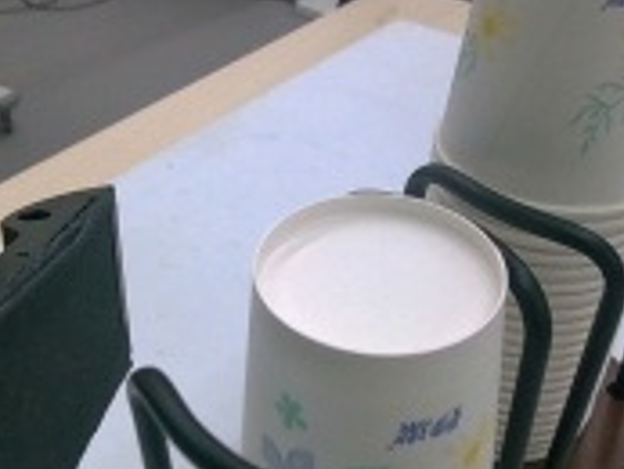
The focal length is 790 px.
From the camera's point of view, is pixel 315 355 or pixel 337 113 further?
pixel 337 113

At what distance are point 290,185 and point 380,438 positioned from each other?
293 mm

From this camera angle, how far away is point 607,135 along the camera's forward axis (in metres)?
0.204

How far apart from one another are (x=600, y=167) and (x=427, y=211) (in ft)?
0.203

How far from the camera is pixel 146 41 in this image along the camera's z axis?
2.068 m

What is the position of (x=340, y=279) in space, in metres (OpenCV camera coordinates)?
(0.006, 0.009, 0.162)

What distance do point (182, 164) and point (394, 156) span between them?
124 mm

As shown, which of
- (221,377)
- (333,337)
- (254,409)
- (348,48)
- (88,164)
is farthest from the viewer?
(348,48)

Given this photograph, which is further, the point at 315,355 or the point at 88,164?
the point at 88,164

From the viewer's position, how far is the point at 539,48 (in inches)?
7.83

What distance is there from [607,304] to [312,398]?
0.307ft

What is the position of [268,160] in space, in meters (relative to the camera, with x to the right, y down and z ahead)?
(-0.025, -0.043, 0.459)

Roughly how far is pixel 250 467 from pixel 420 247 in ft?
0.196

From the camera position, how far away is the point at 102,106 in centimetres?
180.4

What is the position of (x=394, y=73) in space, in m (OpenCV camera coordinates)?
(0.059, -0.113, 0.548)

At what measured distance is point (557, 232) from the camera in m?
0.198

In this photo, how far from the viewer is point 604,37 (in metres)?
0.191

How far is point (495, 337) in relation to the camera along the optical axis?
0.160m

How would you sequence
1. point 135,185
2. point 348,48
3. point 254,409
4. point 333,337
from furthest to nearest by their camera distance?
point 348,48 → point 135,185 → point 254,409 → point 333,337

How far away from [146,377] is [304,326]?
0.036 metres

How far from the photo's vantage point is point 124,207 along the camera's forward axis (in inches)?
16.60

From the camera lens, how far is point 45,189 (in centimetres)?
45.4

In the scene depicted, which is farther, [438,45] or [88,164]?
[438,45]
